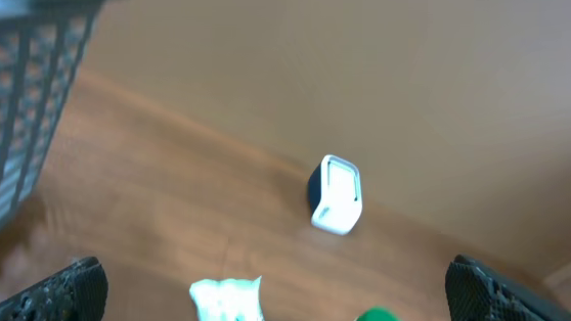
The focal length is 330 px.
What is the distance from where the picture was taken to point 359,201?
0.636m

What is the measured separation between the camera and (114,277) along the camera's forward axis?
356 millimetres

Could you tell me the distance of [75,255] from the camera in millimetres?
353

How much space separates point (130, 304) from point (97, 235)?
0.313 feet

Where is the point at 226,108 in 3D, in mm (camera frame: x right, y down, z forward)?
(-122, -107, 685)

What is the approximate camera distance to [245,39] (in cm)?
61.0

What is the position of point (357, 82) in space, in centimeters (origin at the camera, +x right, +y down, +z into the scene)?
(14.2, -15.5, 65.6)

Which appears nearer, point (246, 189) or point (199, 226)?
point (199, 226)

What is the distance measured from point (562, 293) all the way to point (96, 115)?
4.017ft

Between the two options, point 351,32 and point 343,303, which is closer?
point 343,303

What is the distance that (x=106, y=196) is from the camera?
435 millimetres

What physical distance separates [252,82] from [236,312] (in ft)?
1.442

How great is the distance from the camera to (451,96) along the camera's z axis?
674 millimetres

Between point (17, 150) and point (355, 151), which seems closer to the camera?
point (17, 150)

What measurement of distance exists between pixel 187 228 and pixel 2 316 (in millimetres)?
415

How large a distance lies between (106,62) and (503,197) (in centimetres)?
94.1

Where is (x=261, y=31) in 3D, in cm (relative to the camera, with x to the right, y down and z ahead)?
(-4.4, -23.7, 60.3)

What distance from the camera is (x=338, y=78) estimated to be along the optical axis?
0.652m

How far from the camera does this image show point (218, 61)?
632 millimetres

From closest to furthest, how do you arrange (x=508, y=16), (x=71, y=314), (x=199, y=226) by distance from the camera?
1. (x=71, y=314)
2. (x=199, y=226)
3. (x=508, y=16)

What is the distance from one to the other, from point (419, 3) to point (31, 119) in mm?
595

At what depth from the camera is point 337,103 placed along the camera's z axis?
2.232 ft

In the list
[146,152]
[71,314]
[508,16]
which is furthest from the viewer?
[508,16]
